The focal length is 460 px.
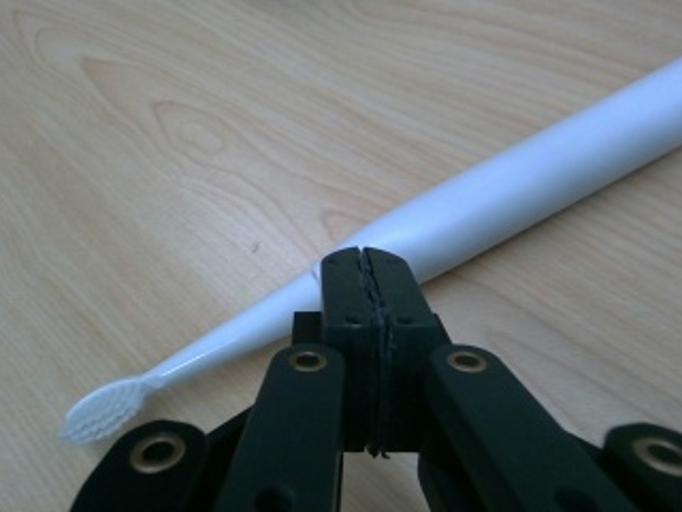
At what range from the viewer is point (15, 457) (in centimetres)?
13.6

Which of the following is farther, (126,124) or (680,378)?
(126,124)

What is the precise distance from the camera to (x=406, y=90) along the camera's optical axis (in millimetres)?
187

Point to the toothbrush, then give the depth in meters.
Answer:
(531, 171), 0.141 meters

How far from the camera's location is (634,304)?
5.48 inches

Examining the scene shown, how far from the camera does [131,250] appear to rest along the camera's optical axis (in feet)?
0.545

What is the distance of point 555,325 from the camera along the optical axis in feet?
0.455

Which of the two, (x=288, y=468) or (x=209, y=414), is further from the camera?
(x=209, y=414)

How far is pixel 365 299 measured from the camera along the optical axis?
8.6cm

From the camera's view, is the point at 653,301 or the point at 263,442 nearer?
the point at 263,442

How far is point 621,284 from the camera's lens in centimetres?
14.2

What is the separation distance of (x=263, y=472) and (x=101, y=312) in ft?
0.424

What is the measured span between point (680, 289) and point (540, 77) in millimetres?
93

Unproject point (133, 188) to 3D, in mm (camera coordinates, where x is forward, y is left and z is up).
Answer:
(180, 82, 27)

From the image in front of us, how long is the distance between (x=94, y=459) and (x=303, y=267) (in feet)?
0.280

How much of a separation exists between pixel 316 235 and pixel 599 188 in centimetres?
9.3

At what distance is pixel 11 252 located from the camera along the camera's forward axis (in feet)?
0.562

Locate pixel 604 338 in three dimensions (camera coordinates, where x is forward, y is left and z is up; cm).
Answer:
(13.6, -7.5, -2.4)
